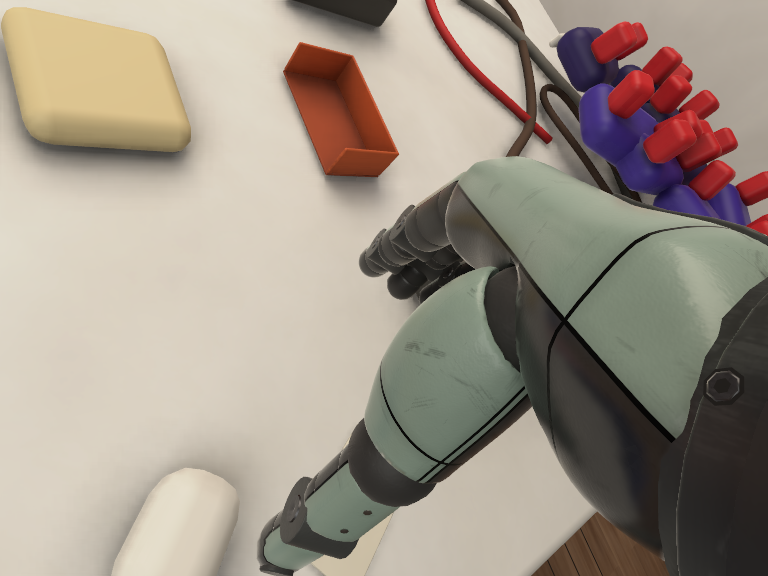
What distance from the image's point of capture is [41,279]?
271mm

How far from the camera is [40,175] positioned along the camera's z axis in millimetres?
296

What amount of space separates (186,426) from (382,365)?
21.9 centimetres

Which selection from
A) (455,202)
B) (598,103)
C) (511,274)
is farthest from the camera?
(598,103)

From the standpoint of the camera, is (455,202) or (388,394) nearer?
(388,394)

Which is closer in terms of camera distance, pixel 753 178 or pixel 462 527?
pixel 462 527

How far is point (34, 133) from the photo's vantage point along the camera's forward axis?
29.2 cm

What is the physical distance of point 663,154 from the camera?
63.8 cm

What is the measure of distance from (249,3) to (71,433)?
43.3 centimetres

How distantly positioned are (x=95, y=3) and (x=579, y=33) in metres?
0.640

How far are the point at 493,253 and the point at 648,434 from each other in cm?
5.1

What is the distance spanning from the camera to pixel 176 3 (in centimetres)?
42.9

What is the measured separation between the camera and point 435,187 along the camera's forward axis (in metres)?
0.536

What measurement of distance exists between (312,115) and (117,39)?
170 mm

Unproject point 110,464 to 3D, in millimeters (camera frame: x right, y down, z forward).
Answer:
(-141, 91, 251)

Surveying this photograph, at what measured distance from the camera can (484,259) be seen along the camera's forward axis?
10.7 cm

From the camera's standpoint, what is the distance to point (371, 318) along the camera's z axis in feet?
1.307

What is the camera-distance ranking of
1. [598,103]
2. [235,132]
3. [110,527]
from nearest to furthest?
[110,527] < [235,132] < [598,103]

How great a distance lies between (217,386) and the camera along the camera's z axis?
0.301m

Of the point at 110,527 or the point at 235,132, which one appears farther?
the point at 235,132

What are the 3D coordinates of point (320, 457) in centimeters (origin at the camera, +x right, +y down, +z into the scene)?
(-4.2, 11.1, 32.0)

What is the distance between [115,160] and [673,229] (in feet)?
1.147

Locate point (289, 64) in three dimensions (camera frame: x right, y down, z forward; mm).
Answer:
(-89, -210, 460)
